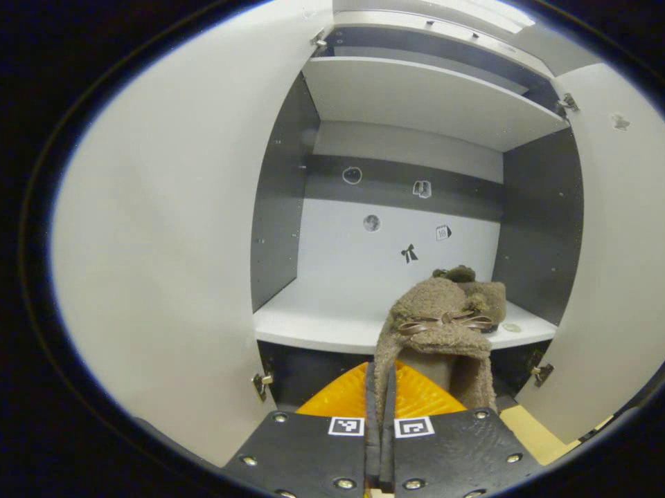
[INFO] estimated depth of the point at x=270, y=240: 32.4 centimetres
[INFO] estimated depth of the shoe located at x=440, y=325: 13.0 centimetres
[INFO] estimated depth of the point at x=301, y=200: 46.8 centimetres
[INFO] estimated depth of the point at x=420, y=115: 37.2 centimetres
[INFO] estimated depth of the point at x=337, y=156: 47.4 centimetres
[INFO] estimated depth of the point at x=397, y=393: 8.9 centimetres
